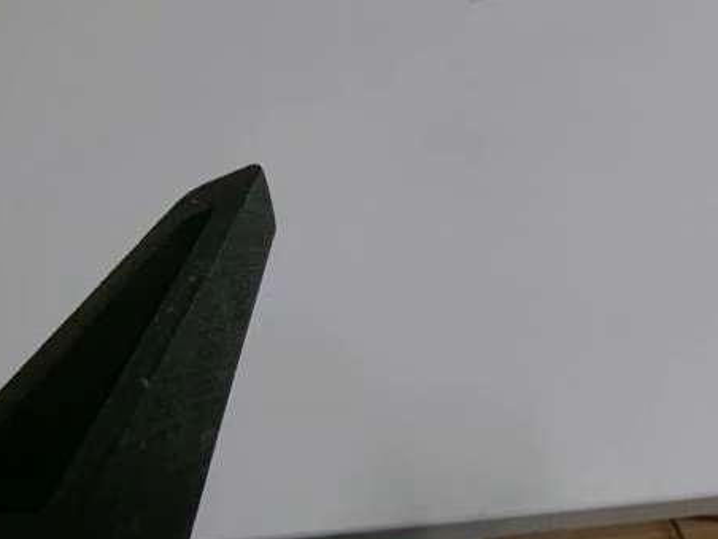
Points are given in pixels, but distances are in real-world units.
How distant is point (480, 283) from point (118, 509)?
0.23 m

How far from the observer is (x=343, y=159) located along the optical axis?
32.3cm

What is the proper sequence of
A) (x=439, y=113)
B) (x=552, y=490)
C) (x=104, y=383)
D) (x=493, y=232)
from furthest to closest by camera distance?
1. (x=439, y=113)
2. (x=493, y=232)
3. (x=552, y=490)
4. (x=104, y=383)

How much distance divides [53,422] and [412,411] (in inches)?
7.78

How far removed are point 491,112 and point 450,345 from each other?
8.8 cm

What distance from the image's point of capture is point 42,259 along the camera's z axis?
0.30 metres

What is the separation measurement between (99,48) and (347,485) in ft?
0.53

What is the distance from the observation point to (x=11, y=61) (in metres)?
0.33

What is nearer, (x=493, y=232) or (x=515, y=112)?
(x=493, y=232)

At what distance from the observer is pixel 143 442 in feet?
0.29

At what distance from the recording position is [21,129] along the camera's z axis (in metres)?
0.32

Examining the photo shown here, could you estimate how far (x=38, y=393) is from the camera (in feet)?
0.29

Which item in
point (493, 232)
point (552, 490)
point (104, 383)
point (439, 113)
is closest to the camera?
point (104, 383)

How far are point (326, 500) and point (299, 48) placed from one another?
0.15m

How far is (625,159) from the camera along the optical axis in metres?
0.33

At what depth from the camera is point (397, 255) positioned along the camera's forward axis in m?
0.31

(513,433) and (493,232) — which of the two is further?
(493,232)

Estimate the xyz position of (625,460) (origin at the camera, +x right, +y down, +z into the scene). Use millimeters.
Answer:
(73, 53, 277)

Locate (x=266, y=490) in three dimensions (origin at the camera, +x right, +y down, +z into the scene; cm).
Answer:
(-2.2, 5.5, 26.8)

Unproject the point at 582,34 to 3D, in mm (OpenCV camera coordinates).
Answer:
(80, -84, 359)

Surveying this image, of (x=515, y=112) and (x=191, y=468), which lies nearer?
(x=191, y=468)

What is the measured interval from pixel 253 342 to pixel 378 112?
0.09 meters

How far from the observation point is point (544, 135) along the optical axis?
1.096ft
